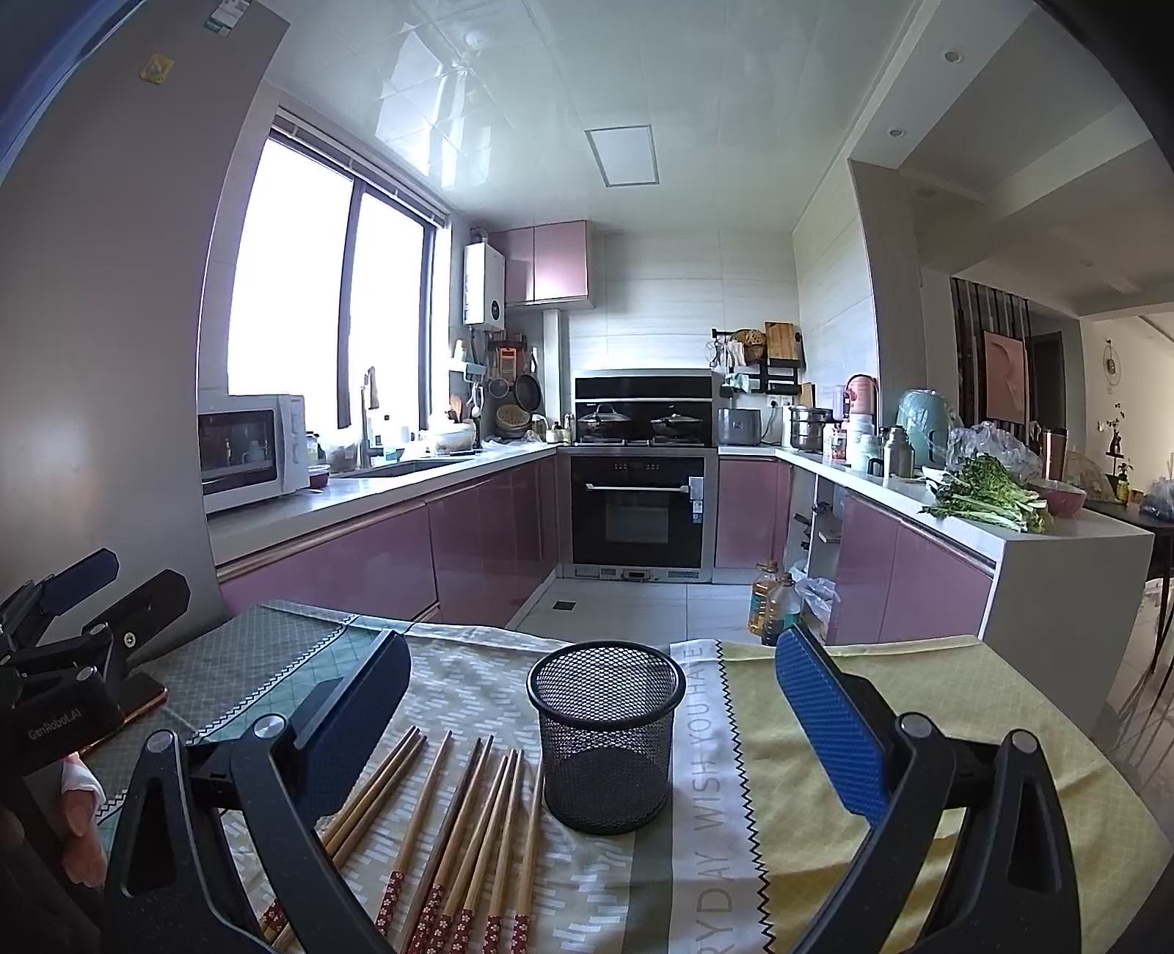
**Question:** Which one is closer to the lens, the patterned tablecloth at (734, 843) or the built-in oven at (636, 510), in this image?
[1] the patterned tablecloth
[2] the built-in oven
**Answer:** 1

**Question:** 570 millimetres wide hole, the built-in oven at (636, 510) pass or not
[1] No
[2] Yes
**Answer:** 1

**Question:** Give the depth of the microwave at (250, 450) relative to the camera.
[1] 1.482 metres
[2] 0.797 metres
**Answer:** 2

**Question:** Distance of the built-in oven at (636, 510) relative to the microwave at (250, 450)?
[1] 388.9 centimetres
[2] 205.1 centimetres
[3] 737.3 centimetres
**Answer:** 2

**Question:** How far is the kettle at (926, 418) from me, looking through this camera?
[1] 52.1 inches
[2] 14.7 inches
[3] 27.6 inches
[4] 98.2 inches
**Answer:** 1

